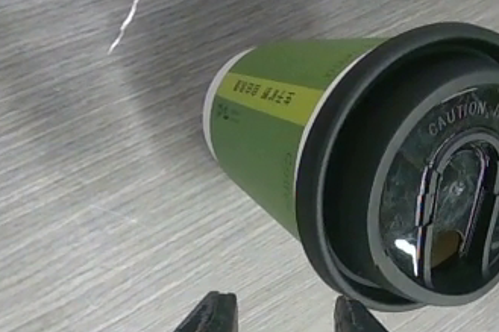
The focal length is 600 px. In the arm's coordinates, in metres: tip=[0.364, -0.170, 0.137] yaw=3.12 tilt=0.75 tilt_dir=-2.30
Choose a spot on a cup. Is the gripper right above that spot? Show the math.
Cup: pixel (402, 150)
Going straight down, the gripper lands at: (133, 192)
Error right in the image ≈ 0.036 m
Error up in the image ≈ 0.035 m
Image right, in the arm's axes = (cos(yaw), sin(yaw)) = (cos(3.12), sin(3.12)) = (-1.000, 0.022)
Image up, in the arm's axes = (-sin(yaw), cos(yaw)) = (-0.022, -1.000)
Move = error right × image right + error up × image up = 0.036 × (-1.000, 0.022) + 0.035 × (-0.022, -1.000) = (-0.037, -0.034) m
Goal = tip + move = (0.364, -0.170) + (-0.037, -0.034) = (0.327, -0.204) m
Distance to move = √((-0.037)² + (-0.034)²) = 0.050 m
Lined up (within 0.02 m)? 0.050 ≥ 0.02, so no
